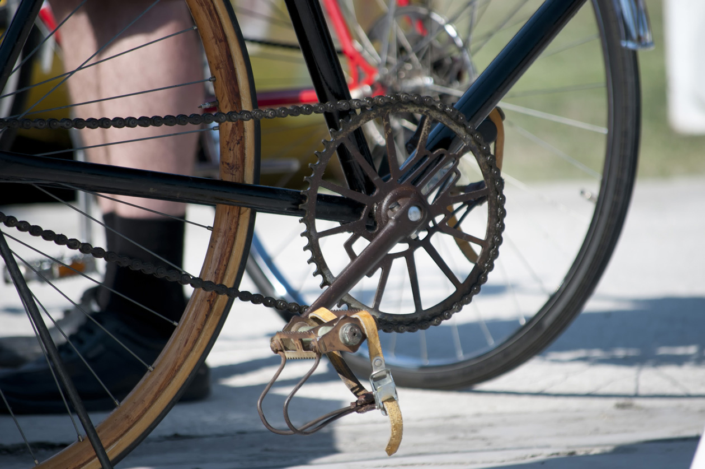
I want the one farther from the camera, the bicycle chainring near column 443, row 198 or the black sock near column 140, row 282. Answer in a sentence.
In this photo, of the bicycle chainring near column 443, row 198 and the black sock near column 140, row 282, the more distant one is the black sock.
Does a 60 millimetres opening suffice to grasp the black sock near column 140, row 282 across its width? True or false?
False.
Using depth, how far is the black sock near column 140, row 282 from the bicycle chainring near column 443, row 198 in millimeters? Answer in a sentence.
From the black sock near column 140, row 282 to the bicycle chainring near column 443, row 198 it is 393 millimetres.
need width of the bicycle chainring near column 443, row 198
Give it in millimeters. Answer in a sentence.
The real-world width of the bicycle chainring near column 443, row 198 is close to 215 millimetres.
